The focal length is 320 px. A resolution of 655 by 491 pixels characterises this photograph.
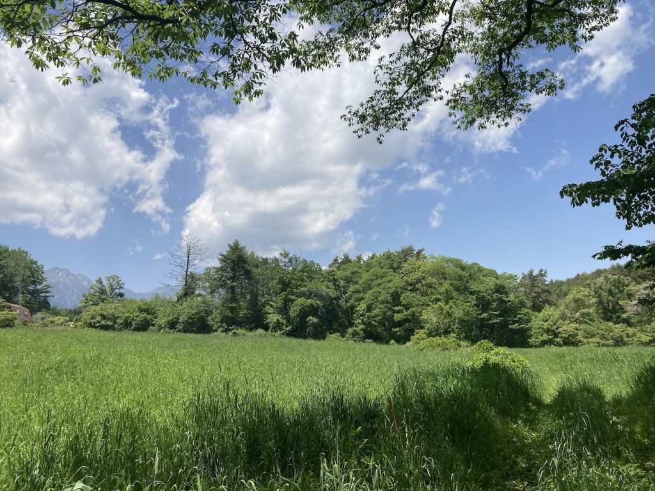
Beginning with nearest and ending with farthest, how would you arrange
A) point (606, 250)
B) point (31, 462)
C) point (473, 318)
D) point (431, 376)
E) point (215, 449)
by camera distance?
point (31, 462), point (215, 449), point (606, 250), point (431, 376), point (473, 318)

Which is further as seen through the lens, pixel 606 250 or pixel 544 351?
pixel 544 351

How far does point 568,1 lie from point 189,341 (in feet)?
83.3

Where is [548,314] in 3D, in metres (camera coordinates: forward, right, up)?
(38.03, 26.40, -8.22)

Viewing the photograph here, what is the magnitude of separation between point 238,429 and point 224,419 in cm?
30

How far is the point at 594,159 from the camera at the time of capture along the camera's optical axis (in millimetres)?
5648

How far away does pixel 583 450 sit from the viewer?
11.6 feet

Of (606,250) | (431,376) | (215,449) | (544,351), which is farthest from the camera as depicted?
(544,351)

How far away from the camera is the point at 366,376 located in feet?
31.8

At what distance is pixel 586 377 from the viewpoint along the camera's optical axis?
8945 millimetres

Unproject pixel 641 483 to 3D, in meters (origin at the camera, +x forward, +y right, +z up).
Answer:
(2.85, 2.81, -2.13)

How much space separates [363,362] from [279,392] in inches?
314

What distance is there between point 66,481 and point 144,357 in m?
11.9

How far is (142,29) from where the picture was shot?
4191 mm

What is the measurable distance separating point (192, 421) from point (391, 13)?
28.5 ft

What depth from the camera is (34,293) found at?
7169 cm

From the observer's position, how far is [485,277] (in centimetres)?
4475

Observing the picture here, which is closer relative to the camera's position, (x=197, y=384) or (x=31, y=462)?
(x=31, y=462)

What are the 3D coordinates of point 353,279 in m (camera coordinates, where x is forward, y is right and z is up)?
(53.03, 4.32, -5.59)

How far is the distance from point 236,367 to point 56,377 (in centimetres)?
485

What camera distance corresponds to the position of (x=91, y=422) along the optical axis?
434 cm

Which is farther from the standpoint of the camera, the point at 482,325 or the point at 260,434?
the point at 482,325

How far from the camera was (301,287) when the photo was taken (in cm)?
5028
